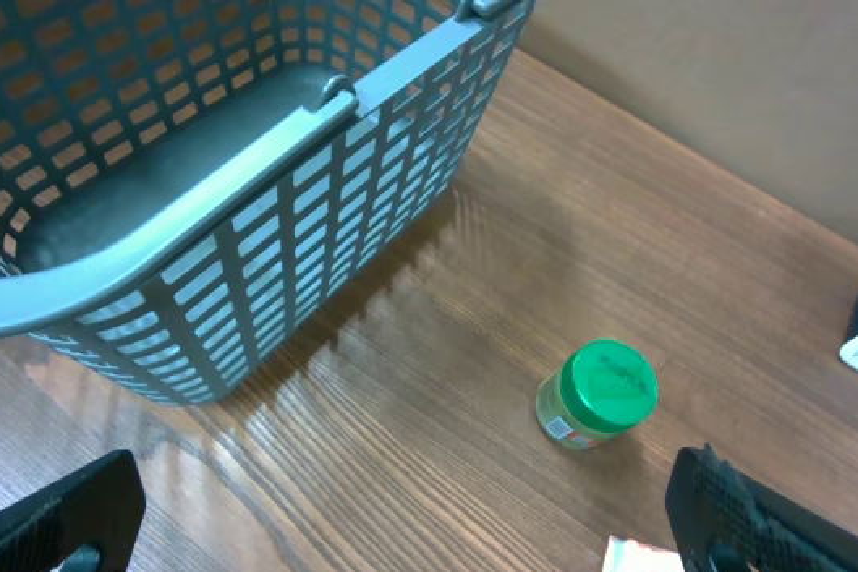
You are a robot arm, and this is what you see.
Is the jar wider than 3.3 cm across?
Yes.
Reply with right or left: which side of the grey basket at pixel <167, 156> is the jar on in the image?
Right.
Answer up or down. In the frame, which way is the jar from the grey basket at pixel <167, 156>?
Down.
